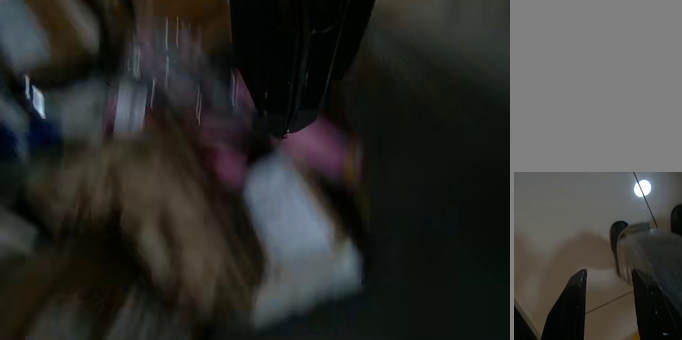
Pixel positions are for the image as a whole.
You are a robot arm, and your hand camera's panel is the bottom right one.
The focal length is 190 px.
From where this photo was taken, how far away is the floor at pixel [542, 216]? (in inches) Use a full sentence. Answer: The camera is separated from the floor at pixel [542, 216] by 22.6 in.
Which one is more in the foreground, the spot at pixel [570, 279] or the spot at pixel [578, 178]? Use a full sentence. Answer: For the spot at pixel [570, 279] versus the spot at pixel [578, 178], closer to the camera is the spot at pixel [570, 279].
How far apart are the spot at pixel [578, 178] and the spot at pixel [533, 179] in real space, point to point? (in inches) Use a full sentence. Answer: The distance from the spot at pixel [578, 178] to the spot at pixel [533, 179] is 5.2 in.
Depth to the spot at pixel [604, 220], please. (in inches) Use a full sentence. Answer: The spot at pixel [604, 220] has a depth from the camera of 22.9 in.
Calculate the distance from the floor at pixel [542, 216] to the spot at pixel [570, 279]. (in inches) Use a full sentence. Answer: A straight line from the floor at pixel [542, 216] to the spot at pixel [570, 279] would be 20.5 in long.
